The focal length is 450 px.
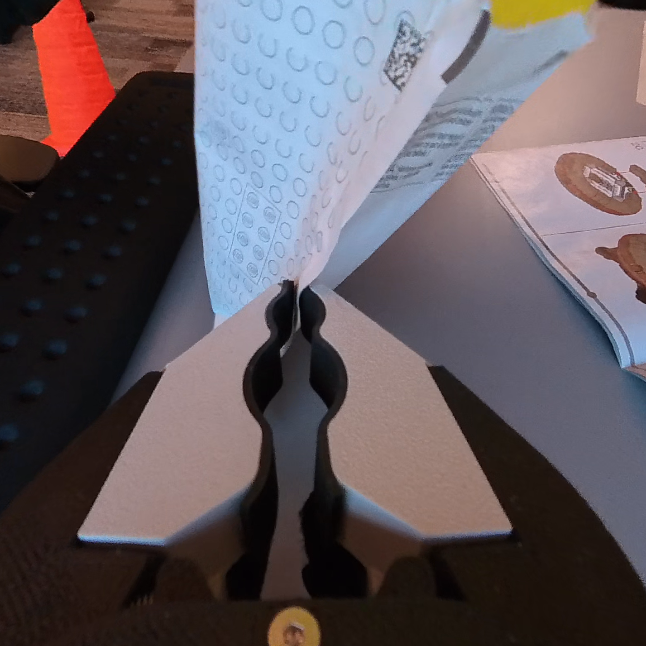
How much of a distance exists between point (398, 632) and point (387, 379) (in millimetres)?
49

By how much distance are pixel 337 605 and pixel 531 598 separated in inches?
1.00

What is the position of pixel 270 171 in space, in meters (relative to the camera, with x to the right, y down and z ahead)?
(-0.016, -0.045, 0.134)

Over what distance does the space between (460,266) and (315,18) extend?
0.198 m

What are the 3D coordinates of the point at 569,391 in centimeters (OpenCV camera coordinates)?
(12.1, 3.4, 22.9)

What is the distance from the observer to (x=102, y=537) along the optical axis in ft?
0.206

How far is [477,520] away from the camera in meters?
0.068

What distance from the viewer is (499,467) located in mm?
76

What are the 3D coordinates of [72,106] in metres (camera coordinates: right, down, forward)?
(-0.725, -0.621, 1.265)

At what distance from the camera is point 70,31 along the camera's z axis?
1.204 meters

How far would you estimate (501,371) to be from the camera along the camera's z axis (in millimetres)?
234

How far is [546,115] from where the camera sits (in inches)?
15.46

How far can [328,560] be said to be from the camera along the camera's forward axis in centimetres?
17.4

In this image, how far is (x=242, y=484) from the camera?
7.1 centimetres

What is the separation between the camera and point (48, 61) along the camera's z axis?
122.3cm
